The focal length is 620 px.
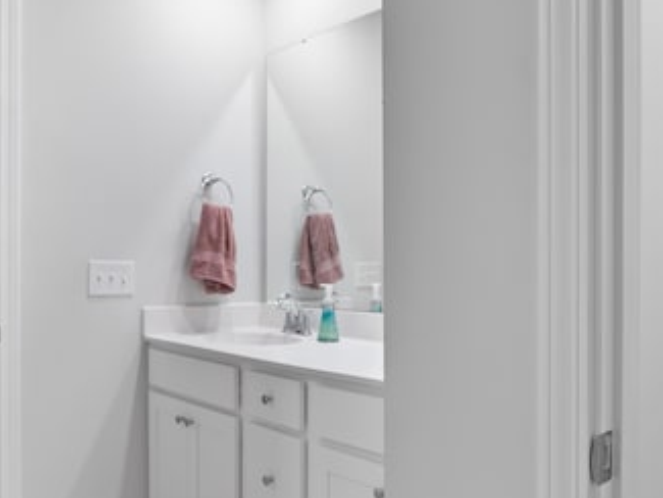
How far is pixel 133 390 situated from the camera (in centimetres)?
222

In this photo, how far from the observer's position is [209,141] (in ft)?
8.22

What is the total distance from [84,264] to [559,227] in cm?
181

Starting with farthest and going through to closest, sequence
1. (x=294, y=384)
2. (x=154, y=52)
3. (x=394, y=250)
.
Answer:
(x=154, y=52) > (x=294, y=384) > (x=394, y=250)

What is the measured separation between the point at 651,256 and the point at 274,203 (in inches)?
66.2

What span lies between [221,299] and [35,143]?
89 centimetres

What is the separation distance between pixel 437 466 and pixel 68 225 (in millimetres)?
1699

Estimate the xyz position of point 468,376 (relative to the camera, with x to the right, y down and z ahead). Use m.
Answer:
(0.16, 0.16, 0.75)

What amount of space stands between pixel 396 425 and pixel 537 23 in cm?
52

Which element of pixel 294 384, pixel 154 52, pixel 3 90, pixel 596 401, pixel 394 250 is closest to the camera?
pixel 596 401

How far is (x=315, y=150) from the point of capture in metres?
2.47

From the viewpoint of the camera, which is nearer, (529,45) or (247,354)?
(529,45)

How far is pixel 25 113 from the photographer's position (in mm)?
2001

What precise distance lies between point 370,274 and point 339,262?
0.15 m

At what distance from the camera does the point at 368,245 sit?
226cm

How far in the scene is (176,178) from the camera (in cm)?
240

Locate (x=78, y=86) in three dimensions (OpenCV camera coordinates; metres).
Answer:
(-0.86, -0.54, 2.13)

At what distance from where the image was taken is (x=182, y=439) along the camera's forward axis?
2025 millimetres

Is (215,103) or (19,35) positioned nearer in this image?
(19,35)

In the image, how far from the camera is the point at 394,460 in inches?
32.7

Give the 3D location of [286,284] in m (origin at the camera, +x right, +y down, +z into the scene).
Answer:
(-0.19, 0.15, 2.56)

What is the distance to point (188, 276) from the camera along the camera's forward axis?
7.93ft

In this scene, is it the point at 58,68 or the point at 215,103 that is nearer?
the point at 58,68
